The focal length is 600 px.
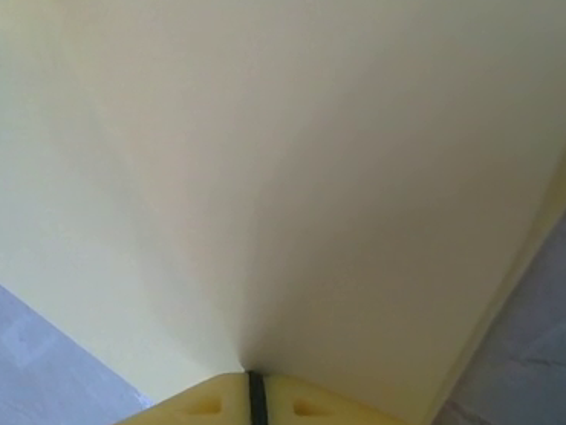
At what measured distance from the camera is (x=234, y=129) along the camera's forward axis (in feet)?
0.238

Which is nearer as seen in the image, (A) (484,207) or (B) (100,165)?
(A) (484,207)

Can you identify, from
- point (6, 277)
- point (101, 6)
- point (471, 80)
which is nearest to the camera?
point (471, 80)

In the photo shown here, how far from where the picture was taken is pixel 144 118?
8.1 centimetres

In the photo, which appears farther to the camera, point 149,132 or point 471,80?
point 149,132

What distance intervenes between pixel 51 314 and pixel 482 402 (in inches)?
3.51

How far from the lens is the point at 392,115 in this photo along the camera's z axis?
60mm

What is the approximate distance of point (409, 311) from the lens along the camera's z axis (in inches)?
2.80

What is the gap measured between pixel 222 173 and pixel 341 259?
0.019m

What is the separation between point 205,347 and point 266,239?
0.029 m

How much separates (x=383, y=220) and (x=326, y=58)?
0.019 metres

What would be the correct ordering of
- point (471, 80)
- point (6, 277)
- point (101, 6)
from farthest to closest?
point (6, 277)
point (101, 6)
point (471, 80)

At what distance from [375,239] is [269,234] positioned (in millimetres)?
15

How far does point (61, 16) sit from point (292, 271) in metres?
0.047

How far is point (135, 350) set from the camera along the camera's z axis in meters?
0.112

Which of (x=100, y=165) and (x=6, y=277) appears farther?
(x=6, y=277)

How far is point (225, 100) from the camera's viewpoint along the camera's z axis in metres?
0.071

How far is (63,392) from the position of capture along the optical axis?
0.141 m

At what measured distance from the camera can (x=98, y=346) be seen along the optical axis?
0.120m

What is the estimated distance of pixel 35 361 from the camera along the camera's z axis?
0.142 meters

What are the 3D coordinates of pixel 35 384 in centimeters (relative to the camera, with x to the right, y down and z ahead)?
(-6.1, 4.3, 14.8)

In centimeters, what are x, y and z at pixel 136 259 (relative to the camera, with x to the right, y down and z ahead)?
(-2.4, 0.8, 9.7)

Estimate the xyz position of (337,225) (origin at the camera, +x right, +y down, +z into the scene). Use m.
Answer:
(0.006, 0.001, 0.071)
